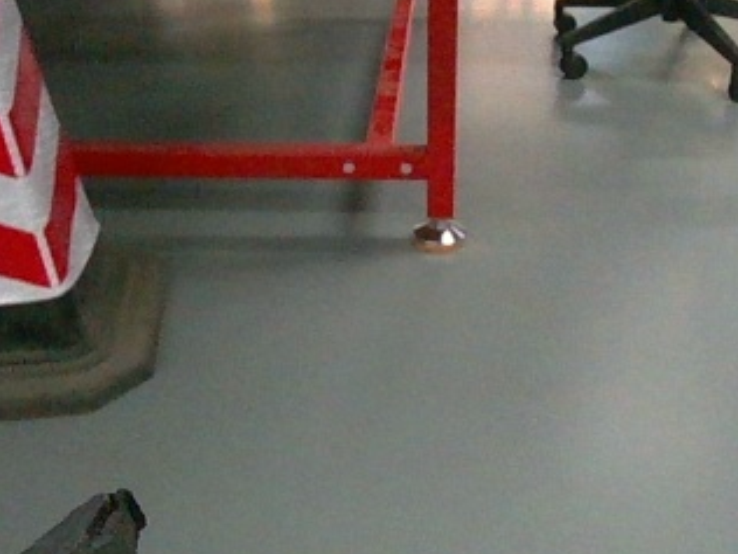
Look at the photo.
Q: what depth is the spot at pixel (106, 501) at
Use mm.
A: 99 millimetres
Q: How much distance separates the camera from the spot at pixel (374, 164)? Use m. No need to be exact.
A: 1.33 metres
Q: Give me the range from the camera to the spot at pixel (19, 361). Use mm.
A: 1095 millimetres
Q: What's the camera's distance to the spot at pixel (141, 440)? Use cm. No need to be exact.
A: 102 centimetres
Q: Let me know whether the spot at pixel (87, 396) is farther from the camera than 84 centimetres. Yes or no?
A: Yes
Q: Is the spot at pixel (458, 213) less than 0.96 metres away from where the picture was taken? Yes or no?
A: No
